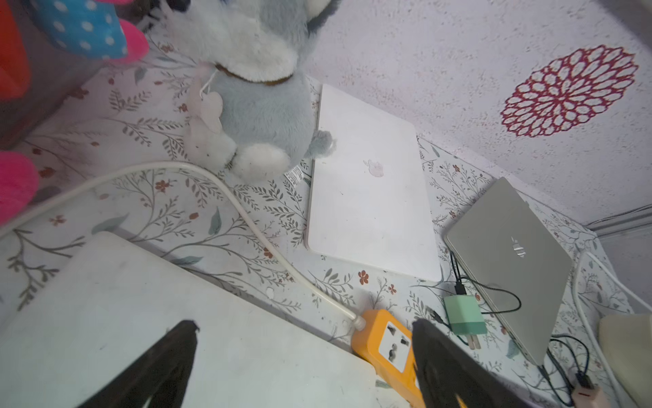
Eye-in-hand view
Input: Compare the depth of the orange strip at [385, 346] and point [490, 260]; which is closer to the camera?
Output: orange strip at [385, 346]
Input: Compare the depth of point [467, 186] and point [392, 335]; which is closer to the camera?
Output: point [392, 335]
Input: Compare the depth of point [130, 252] and point [566, 311]; which is closer to the camera?
Output: point [130, 252]
Input: If you stretched a string from the orange strip at [385, 346] straight to point [130, 252], how long would it be? I need it in cm. Number only.
Output: 25.9
Input: What's the distance from my viewpoint to point [393, 280]? I need it in cm. Number only.
Output: 30.2
Input: Tell me the distance between the camera and point [133, 74]. I need it in cm. Number only.
Output: 29.3
Input: Please estimate how far point [467, 186] lies from point [393, 280]. I need it in cm. Number only.
Output: 27.7
Input: What is the true 3D distance from point [490, 260] to point [133, 74]? I need it in cm. Number only.
Output: 58.0
